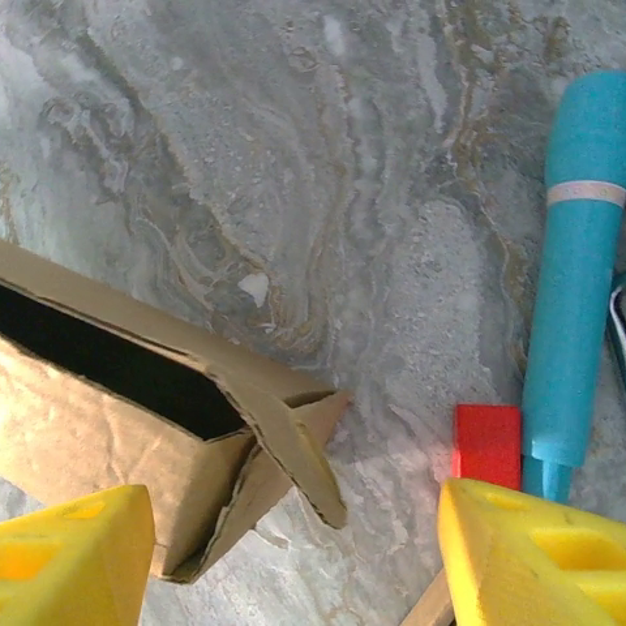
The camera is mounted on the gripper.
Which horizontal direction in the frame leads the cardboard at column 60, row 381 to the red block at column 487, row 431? Right
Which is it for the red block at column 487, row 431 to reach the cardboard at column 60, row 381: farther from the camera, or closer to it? Closer
